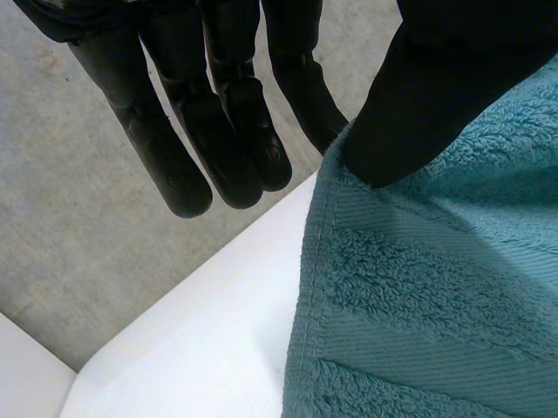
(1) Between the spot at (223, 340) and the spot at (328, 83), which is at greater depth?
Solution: spot at (328, 83)
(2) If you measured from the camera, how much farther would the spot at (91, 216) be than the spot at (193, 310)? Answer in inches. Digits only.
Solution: 3.1
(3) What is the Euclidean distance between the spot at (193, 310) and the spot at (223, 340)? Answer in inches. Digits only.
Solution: 5.2
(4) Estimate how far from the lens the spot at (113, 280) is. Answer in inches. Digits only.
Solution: 23.7
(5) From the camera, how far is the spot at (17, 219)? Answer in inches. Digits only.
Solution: 21.4
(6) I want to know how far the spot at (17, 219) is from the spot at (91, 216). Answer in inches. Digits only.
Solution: 4.2
